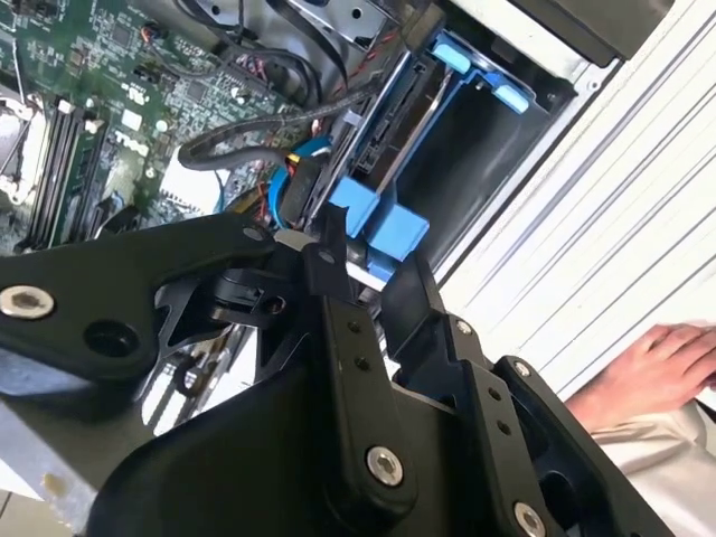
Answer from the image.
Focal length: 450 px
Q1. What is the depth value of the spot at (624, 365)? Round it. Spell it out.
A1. fifty-seven centimetres

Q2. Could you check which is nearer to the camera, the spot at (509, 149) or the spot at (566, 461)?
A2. the spot at (566, 461)

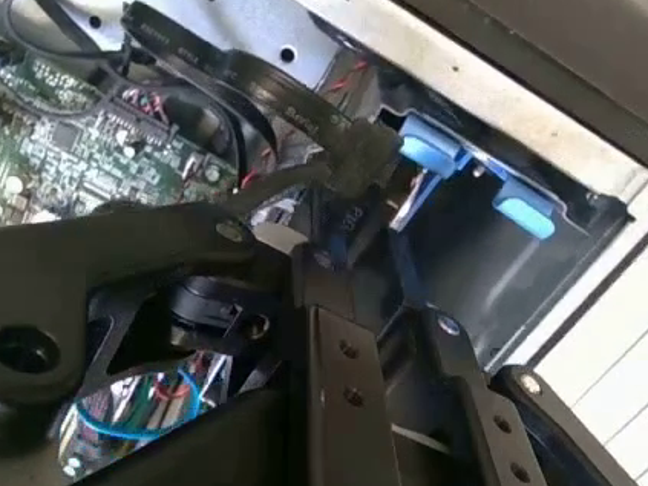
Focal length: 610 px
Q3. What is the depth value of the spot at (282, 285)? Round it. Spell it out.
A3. twelve centimetres

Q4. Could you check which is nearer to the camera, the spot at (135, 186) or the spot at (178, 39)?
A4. the spot at (178, 39)

